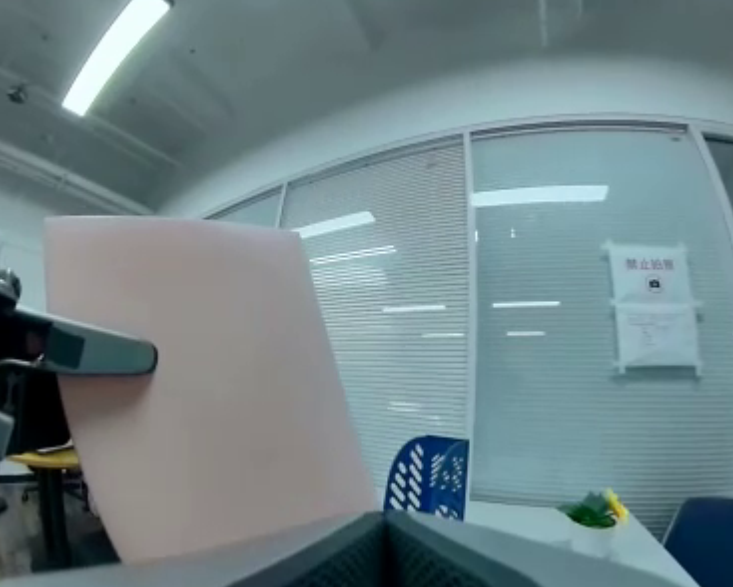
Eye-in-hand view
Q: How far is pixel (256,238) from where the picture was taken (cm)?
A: 28.7 cm, roughly.
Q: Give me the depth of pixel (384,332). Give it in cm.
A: Depth: 125.9 cm.
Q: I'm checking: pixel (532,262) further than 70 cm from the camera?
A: Yes.
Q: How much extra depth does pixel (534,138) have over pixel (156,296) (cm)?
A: Pixel (534,138) sits 106.1 cm further back.
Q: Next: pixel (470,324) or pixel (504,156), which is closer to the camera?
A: Pixel (470,324).
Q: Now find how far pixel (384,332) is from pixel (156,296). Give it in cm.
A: Straight line: 109.3 cm.
